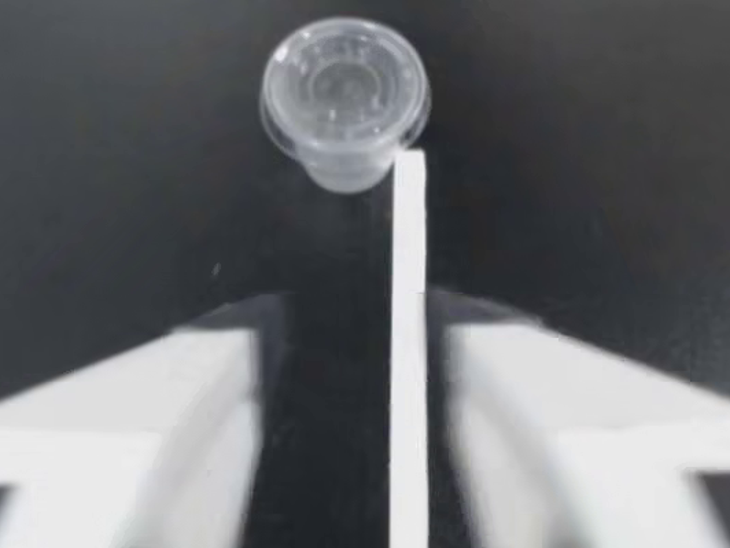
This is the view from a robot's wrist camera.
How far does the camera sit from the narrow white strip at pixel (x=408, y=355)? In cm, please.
22.6 centimeters, roughly.
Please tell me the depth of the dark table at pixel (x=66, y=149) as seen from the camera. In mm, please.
Around 255 millimeters.
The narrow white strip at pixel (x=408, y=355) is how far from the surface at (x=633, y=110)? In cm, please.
About 10.1 centimeters, straight-line.
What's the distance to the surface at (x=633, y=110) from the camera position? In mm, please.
Estimated at 257 millimeters.
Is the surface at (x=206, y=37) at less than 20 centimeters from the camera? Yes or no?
no
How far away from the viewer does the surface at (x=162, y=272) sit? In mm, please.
Somewhere near 237 millimeters.
